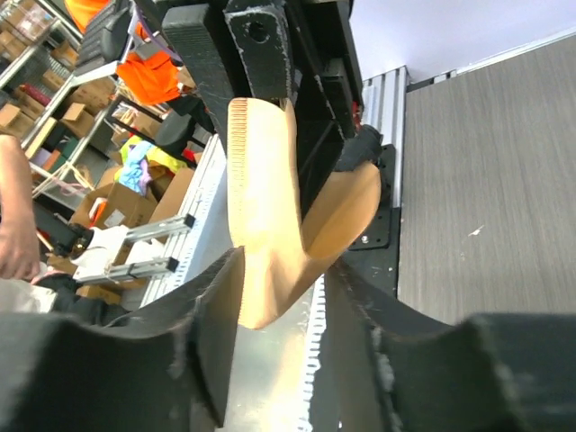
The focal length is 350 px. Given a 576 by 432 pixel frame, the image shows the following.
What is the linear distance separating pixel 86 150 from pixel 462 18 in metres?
3.917

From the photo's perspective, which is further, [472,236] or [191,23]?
[472,236]

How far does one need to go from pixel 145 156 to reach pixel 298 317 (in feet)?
8.330

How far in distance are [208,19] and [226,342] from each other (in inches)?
4.52

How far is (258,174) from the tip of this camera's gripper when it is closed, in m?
0.039

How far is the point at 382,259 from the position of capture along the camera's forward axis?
19.88 inches

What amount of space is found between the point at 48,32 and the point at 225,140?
4.303m

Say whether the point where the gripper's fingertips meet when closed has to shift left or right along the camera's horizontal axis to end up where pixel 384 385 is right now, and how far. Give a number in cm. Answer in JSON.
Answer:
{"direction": "right", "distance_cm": 1.9}

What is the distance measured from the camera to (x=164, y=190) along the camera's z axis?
108.31 inches

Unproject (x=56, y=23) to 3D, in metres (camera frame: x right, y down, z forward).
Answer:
(-2.293, -1.886, 3.430)

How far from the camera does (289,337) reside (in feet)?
1.725

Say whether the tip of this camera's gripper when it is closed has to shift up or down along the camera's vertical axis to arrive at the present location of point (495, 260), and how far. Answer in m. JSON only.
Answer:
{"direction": "down", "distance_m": 0.036}

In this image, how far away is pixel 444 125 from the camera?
571 mm

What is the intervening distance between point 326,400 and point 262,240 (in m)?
0.371

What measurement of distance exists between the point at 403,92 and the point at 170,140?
4.711 feet

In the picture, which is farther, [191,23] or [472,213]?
[472,213]

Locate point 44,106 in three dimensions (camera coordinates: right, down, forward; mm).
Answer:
(-2352, -1047, 3348)

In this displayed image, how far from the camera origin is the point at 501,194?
17.94 inches

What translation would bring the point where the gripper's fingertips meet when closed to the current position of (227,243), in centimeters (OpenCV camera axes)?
(-12.6, 4.0, 58.4)

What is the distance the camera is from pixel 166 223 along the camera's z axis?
87.5 centimetres

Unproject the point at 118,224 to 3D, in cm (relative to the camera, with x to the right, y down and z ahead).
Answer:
(-111.8, 5.8, 229.3)

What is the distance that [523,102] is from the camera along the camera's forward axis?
20.05 inches

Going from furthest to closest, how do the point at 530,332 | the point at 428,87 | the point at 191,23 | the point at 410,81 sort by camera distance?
the point at 410,81 → the point at 428,87 → the point at 191,23 → the point at 530,332

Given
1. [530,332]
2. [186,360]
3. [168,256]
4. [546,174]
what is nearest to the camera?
[530,332]

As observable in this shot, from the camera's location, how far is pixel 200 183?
0.939 meters

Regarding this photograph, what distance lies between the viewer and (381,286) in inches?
19.09
